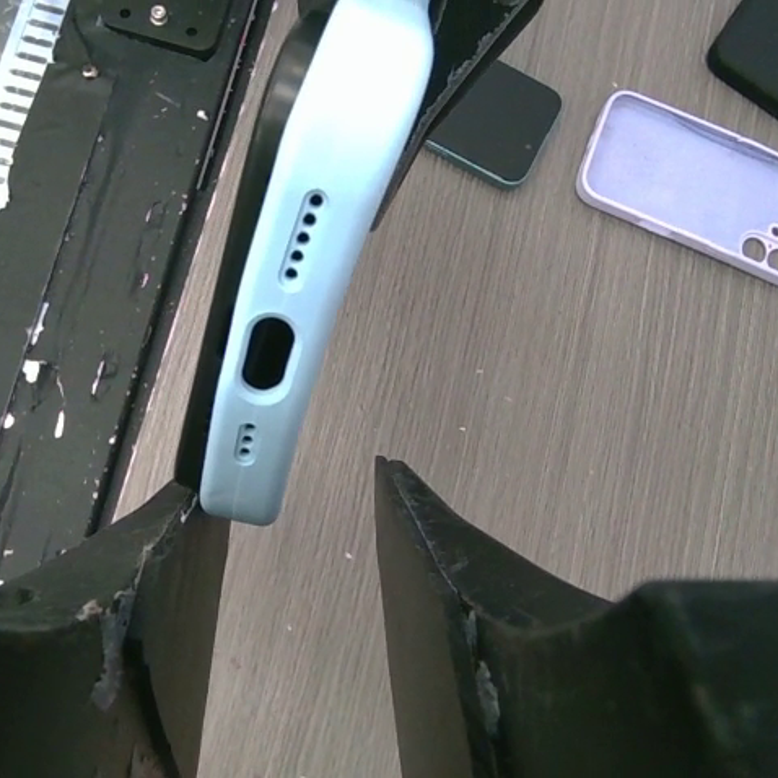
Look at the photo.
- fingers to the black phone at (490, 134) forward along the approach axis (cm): 30.0
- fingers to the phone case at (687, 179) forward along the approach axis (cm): 28.9
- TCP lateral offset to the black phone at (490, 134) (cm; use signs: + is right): 10.6
